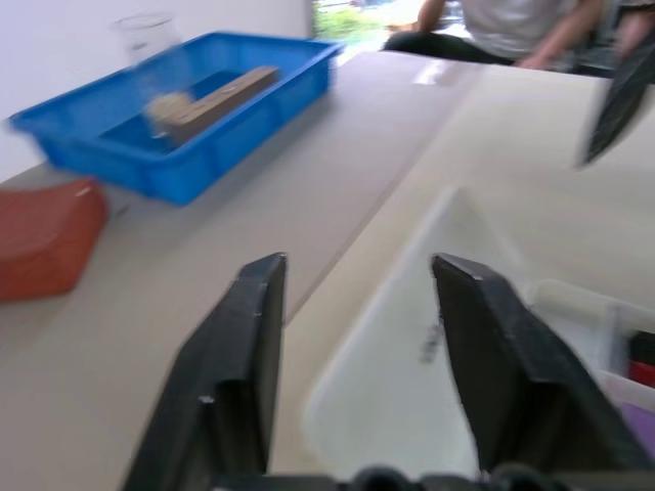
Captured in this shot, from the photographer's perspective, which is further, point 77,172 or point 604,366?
point 77,172

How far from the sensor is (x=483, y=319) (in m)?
0.075

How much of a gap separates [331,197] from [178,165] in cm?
14.3

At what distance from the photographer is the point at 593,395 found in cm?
6.6

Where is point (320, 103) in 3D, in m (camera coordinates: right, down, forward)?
(-0.007, -0.200, 0.569)

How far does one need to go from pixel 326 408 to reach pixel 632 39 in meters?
0.197

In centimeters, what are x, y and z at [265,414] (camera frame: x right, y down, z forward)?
(-1.1, 3.0, 7.2)

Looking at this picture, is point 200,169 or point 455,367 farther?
point 200,169

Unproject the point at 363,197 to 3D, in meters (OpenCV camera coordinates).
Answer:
(0.037, -0.047, 0.392)

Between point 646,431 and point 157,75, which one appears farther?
point 157,75

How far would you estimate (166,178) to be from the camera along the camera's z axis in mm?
376

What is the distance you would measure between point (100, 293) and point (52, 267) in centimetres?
3.8

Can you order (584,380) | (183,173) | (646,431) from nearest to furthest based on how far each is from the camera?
(584,380) < (646,431) < (183,173)

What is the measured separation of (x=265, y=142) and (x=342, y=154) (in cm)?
9.7

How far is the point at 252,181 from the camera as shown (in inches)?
16.64

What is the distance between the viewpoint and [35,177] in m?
0.452

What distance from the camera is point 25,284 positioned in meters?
0.301

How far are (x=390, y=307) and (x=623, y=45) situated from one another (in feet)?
0.502

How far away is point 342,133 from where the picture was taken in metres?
0.496

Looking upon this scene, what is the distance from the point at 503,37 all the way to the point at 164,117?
100.3cm

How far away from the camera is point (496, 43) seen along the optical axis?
1.108 meters

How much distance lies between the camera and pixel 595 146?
6.18 inches

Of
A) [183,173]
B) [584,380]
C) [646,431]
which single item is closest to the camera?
[584,380]
